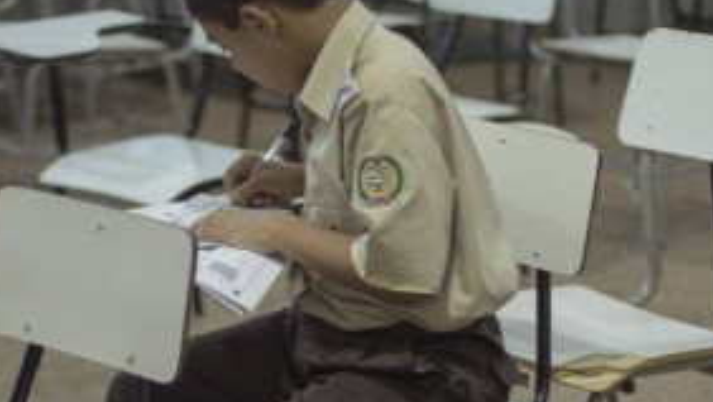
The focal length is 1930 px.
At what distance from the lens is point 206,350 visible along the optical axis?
8.96ft

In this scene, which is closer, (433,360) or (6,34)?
(433,360)

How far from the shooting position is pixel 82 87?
22.9 feet

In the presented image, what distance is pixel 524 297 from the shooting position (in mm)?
3275

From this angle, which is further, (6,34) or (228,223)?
(6,34)

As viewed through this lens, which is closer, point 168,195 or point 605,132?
point 168,195

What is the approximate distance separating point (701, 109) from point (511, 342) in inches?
29.6

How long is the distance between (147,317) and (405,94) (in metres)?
0.43

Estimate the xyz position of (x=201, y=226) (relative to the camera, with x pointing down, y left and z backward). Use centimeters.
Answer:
(3, 21, -259)

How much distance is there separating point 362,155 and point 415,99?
97mm

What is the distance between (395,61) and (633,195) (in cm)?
328

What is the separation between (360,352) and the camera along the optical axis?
256 centimetres

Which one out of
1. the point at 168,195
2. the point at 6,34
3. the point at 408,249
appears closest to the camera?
the point at 408,249

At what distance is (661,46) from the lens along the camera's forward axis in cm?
358

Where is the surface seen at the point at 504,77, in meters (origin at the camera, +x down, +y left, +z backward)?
(-0.48, -0.57, -7.48)

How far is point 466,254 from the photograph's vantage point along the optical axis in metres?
2.50

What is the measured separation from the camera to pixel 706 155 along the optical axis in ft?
11.5

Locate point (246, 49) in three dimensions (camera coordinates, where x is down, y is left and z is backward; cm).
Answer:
(-20, 14, -254)

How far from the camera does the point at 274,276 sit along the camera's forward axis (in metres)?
2.52

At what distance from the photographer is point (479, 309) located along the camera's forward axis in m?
2.53

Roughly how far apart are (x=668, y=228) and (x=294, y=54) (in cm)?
301

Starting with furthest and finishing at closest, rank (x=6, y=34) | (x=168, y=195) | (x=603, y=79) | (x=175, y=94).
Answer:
(x=603, y=79)
(x=175, y=94)
(x=6, y=34)
(x=168, y=195)

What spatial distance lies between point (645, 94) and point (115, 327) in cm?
151
